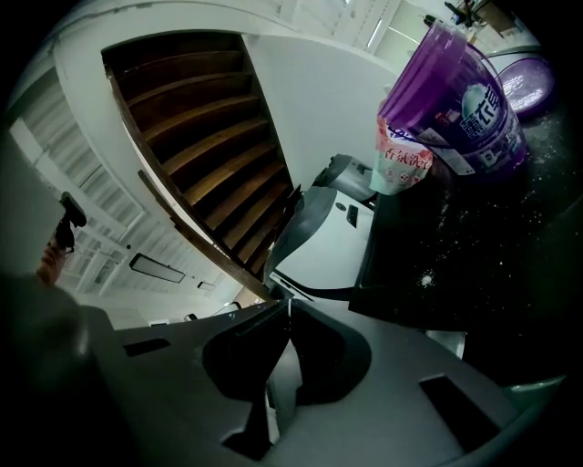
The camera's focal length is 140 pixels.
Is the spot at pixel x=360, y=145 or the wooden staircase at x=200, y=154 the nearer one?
The wooden staircase at x=200, y=154
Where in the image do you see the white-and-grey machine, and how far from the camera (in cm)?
x=327, y=252, 47.1 cm
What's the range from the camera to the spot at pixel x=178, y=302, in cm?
230.8 cm
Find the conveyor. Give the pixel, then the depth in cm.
Conveyor not found
